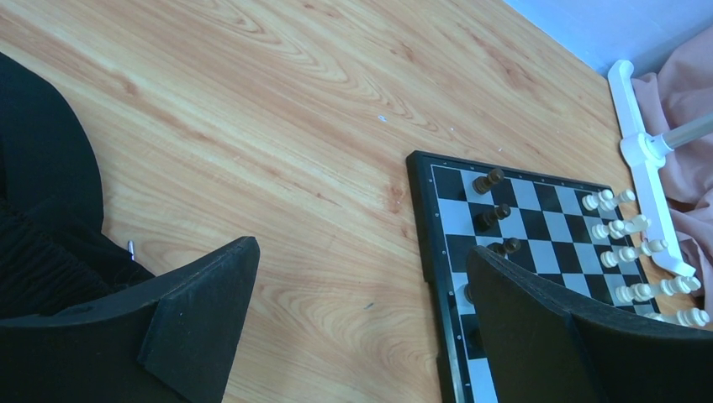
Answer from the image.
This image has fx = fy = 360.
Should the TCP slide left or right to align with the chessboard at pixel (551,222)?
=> right
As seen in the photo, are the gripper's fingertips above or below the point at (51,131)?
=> below
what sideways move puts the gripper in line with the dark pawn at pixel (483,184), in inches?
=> right 4.1 inches
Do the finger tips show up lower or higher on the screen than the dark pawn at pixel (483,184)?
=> lower
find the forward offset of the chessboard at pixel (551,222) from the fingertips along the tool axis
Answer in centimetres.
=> 13.9 centimetres
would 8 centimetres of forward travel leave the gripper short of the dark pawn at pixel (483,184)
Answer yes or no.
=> yes
